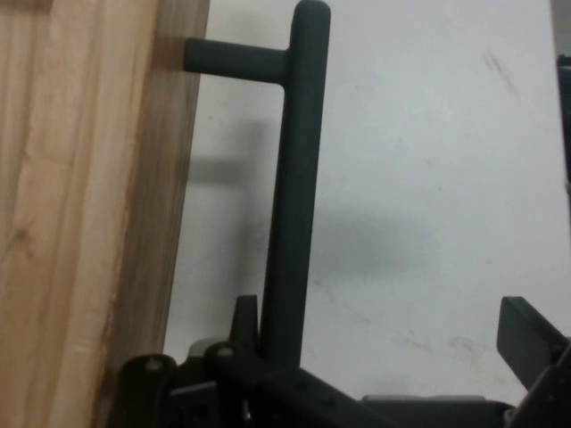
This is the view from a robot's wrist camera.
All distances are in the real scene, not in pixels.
The spot at pixel (x=262, y=106) from the spot at pixel (x=505, y=202), distance? Roughly is fine.
~14 cm.
The spot at pixel (x=267, y=122) from the spot at pixel (x=191, y=366), distance? Roughly is fine.
~18 cm.
The spot at pixel (x=374, y=331) from the spot at pixel (x=387, y=52), distance? Roughly is fine.
~15 cm.
Say the depth of the spot at pixel (x=267, y=122). Roughly is fine.
~29 cm.
What's the depth to the spot at pixel (x=374, y=331)? Roughly is fine.
~27 cm.
depth of the spot at pixel (x=505, y=202)
Roughly is fine.
~29 cm.
does the camera sit more than 60 cm from the spot at pixel (x=387, y=52)
Return a boolean.
False
